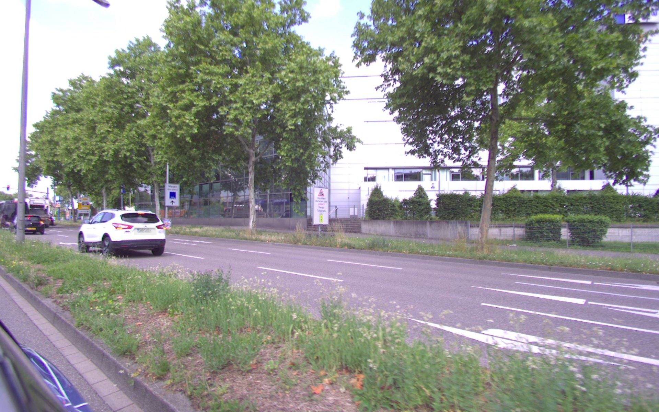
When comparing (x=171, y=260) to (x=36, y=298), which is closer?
(x=36, y=298)

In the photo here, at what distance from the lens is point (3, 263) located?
8.61 metres

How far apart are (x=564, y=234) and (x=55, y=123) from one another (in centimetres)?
5030

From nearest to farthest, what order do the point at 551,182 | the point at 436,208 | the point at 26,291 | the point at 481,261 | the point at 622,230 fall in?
the point at 26,291, the point at 481,261, the point at 622,230, the point at 436,208, the point at 551,182

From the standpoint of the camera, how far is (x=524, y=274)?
9541mm

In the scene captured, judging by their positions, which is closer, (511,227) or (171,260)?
(171,260)

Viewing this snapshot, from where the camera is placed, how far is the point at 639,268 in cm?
912

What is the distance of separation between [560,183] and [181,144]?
47270 mm

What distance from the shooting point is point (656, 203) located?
21.6m

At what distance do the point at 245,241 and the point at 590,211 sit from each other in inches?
862

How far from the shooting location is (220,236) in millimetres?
24222

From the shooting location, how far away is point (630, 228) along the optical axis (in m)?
16.8

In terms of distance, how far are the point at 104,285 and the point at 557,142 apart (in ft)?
110

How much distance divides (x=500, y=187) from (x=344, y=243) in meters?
38.6

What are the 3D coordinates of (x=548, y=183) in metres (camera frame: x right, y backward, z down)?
(30.07, -46.01, -2.80)

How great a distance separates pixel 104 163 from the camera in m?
28.6

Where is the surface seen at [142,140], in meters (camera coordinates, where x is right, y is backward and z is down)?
(-15.25, -28.77, -5.26)

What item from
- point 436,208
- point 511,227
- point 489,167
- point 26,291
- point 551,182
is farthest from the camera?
point 489,167

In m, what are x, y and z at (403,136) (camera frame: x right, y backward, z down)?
(12.55, -54.07, -10.54)

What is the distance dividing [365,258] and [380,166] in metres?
42.2

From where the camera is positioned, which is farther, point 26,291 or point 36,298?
point 26,291

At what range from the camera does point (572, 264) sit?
9942 mm

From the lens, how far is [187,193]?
2875cm
